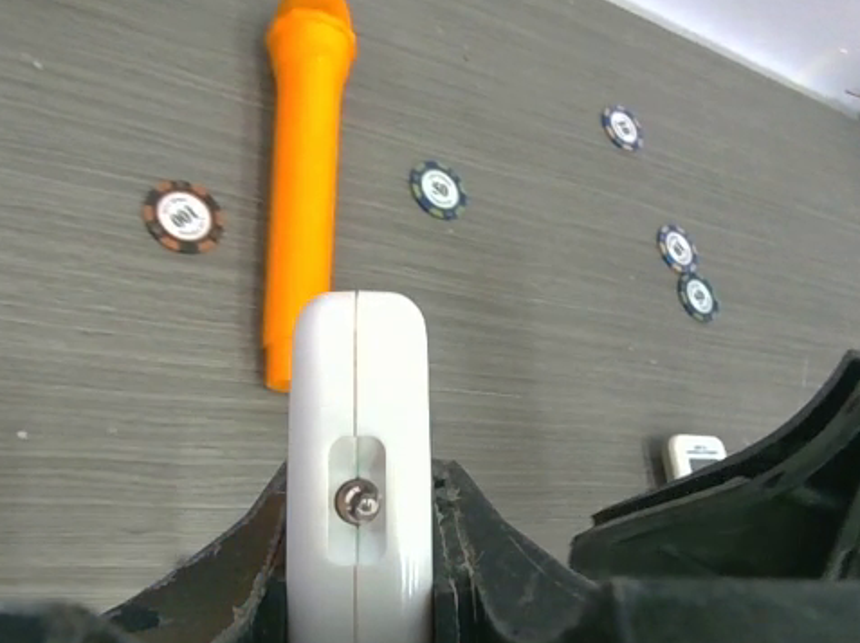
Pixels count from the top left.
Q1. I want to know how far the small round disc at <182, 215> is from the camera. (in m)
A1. 0.390 m

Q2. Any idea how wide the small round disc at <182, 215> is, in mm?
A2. 40 mm

